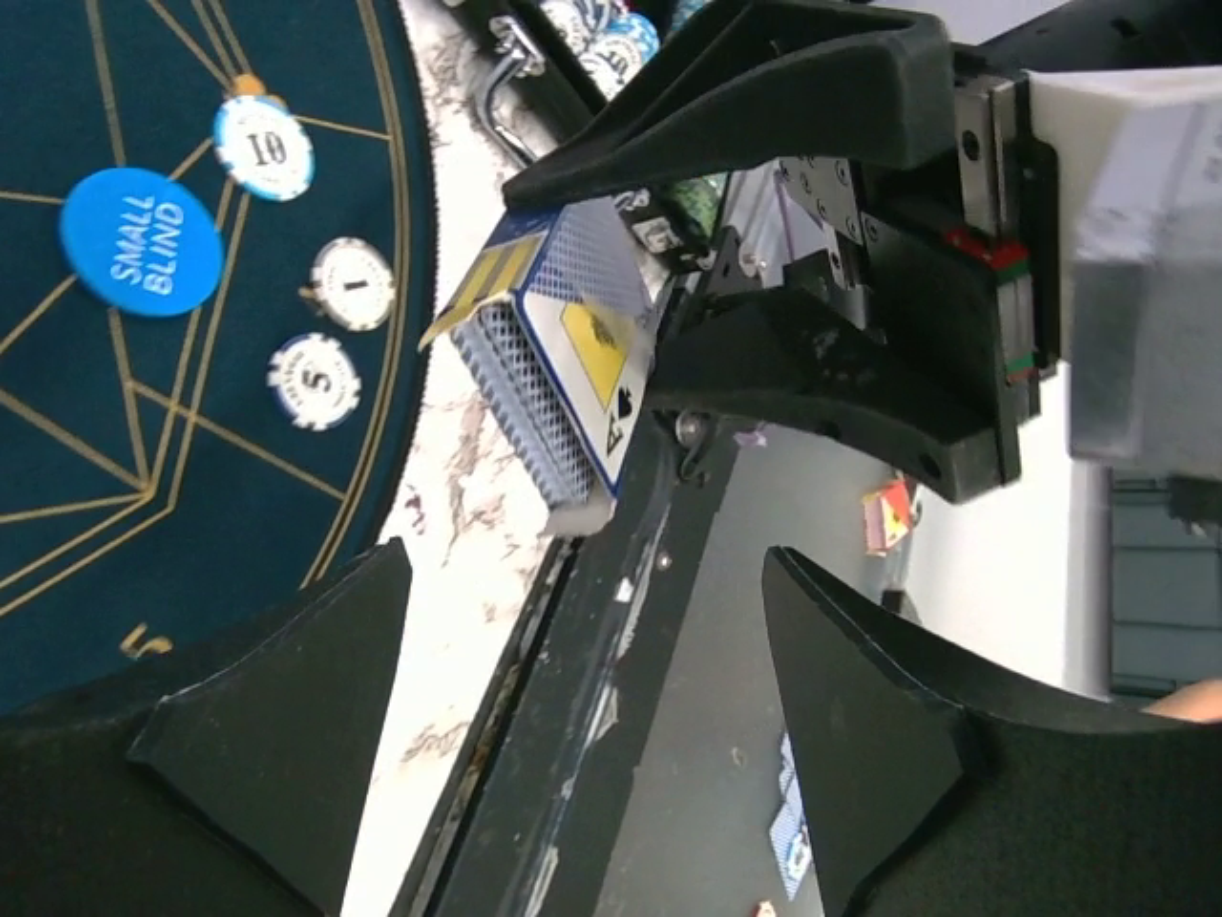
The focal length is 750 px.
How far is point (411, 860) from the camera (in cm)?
34.7
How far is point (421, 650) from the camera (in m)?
0.356
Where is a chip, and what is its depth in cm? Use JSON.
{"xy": [312, 373], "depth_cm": 30.8}
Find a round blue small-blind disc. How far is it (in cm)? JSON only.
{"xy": [142, 239], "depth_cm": 25.5}
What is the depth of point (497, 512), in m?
0.401
